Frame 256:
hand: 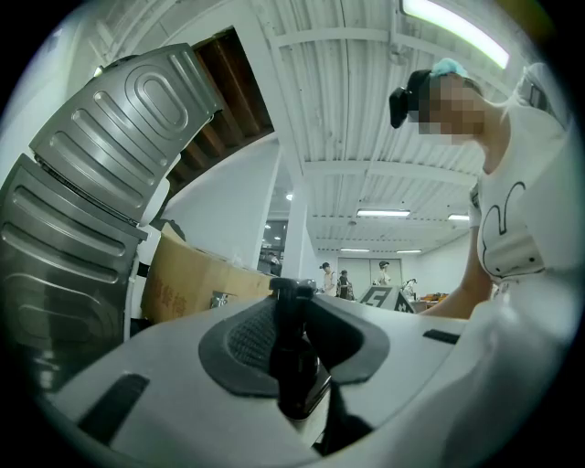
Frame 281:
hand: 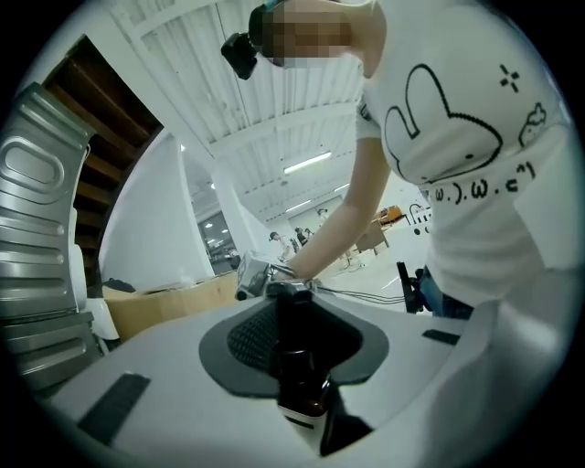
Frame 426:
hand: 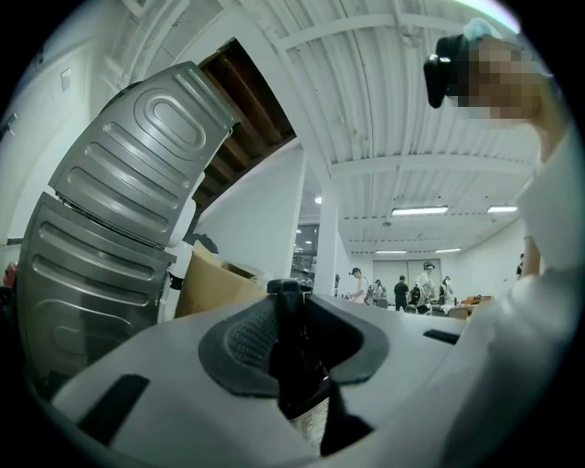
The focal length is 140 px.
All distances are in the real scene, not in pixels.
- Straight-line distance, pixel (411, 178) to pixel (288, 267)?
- 255 cm.
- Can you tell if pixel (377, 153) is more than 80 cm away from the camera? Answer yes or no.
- Yes.
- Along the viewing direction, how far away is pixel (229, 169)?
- 161 cm.
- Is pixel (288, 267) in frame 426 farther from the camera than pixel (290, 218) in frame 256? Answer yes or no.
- No.
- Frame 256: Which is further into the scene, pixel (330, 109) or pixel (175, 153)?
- Pixel (330, 109).
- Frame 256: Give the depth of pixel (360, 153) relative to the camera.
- 178 cm.
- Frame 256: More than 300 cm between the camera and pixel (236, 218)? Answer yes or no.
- No.
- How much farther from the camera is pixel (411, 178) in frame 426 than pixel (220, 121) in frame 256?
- 67 cm.
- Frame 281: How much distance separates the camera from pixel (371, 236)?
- 319 cm.
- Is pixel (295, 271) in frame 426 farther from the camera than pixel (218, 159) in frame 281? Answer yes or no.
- No.
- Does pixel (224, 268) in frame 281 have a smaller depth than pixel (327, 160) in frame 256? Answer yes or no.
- Yes.
